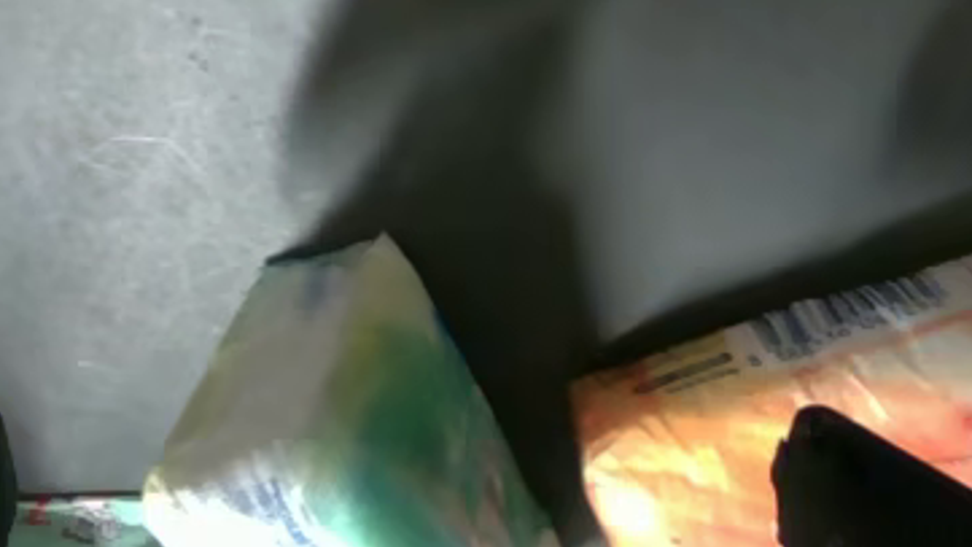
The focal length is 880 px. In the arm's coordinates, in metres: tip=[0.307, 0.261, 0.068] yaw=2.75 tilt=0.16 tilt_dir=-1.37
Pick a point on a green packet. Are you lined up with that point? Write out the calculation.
Green packet: pixel (345, 516)
Spot straight below the gripper: (385, 407)
Error right in the picture ≈ -0.003 m
Error up in the picture ≈ -0.006 m
Picture right, in the arm's axes = (cos(yaw), sin(yaw)) = (cos(2.75), sin(2.75)) = (-0.924, 0.382)
Picture up, in the arm's axes = (-sin(yaw), cos(yaw)) = (-0.382, -0.924)
Move = error right × picture right + error up × picture up = -0.003 × (-0.924, 0.382) + (-0.006) × (-0.382, -0.924) = (0.005, 0.004) m
New position = tip + move = (0.307, 0.261) + (0.005, 0.004) = (0.312, 0.265) m
Distance to move = √(0.005² + 0.004²) = 0.006 m
Lined up (within 0.02 m)? 0.006 < 0.02, so yes
